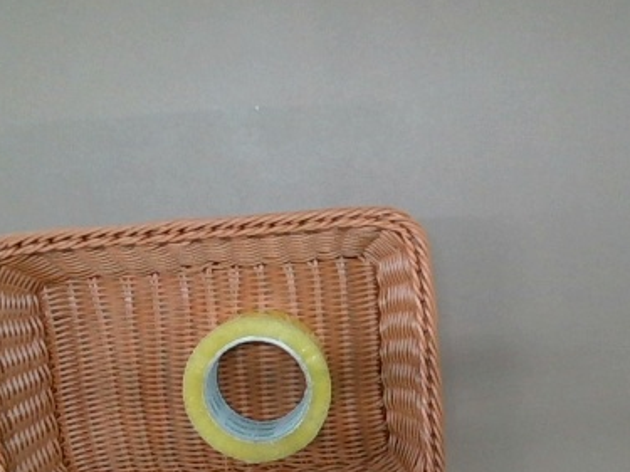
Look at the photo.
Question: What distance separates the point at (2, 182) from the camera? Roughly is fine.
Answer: Approx. 53cm.

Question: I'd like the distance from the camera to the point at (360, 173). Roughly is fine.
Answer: Approx. 53cm.

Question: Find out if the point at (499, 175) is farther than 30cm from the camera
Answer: Yes.

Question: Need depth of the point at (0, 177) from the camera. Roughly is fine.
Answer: Approx. 53cm.

